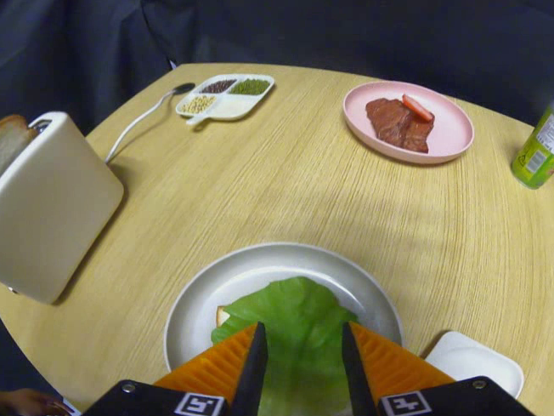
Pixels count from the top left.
How far is pixel x=291, y=237 from where the picture was taken? Answer: It's about 279 mm away.
How far does the camera sit from pixel x=304, y=229? Answer: Estimated at 284 mm.
Which is closer: pixel x=381, y=399, the round desk @ x=298, y=179? Answer: That's pixel x=381, y=399.
How far back from the lens is pixel x=274, y=139? Answer: 381 mm, roughly.
Is pixel x=280, y=9 or pixel x=461, y=260 the nearer one? Answer: Pixel x=461, y=260 is nearer the lens.
So how far away from us is pixel x=244, y=56 in this picture? Answer: 719 mm from the camera.
